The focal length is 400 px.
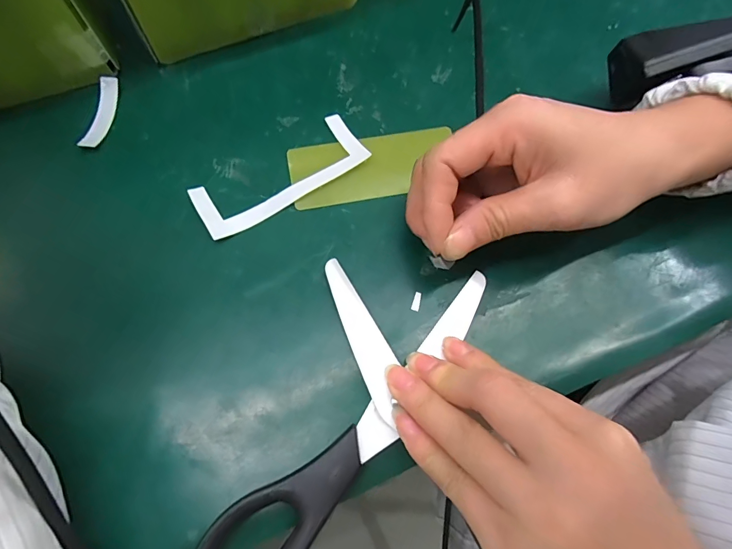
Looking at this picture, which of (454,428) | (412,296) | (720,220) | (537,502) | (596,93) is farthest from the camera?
(596,93)

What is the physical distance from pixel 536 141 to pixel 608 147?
0.029 m

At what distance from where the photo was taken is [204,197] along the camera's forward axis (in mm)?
220

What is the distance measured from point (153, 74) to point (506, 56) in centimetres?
22.5

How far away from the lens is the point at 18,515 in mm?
134

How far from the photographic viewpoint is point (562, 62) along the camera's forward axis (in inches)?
10.29

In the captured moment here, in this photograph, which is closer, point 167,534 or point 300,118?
point 167,534

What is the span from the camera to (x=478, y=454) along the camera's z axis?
144 mm

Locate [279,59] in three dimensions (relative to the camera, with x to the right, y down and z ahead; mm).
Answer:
(-55, -136, 256)

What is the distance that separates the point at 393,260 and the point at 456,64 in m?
0.143

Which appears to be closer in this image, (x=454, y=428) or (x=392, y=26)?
(x=454, y=428)

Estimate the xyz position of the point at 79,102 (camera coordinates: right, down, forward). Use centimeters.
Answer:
(-16.9, -10.1, 23.8)

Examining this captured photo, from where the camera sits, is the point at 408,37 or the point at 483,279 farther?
the point at 408,37

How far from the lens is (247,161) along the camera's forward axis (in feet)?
0.758

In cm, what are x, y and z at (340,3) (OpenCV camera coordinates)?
(-1.7, -18.1, 27.1)

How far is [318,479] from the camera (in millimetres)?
164

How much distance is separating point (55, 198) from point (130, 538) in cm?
17.2

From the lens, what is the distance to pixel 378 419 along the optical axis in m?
0.178

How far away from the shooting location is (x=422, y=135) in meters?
0.237

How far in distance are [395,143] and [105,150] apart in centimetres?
16.4

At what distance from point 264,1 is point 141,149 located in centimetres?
11.7

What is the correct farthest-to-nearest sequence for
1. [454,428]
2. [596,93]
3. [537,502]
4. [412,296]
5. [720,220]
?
[596,93]
[720,220]
[412,296]
[454,428]
[537,502]

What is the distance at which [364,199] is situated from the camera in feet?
0.730
